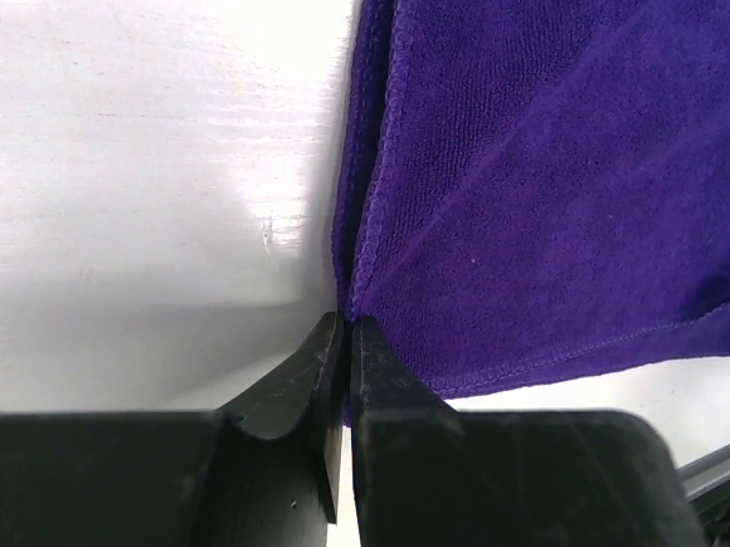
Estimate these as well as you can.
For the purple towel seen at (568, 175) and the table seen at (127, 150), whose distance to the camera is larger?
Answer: The purple towel.
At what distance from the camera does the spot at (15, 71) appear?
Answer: 9.4 centimeters.
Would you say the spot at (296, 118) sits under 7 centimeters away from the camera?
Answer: No.
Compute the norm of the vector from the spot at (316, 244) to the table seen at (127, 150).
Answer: 5.3 centimeters.
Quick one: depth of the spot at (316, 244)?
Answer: 13.9 centimeters.
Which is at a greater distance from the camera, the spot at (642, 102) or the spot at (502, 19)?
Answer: The spot at (642, 102).
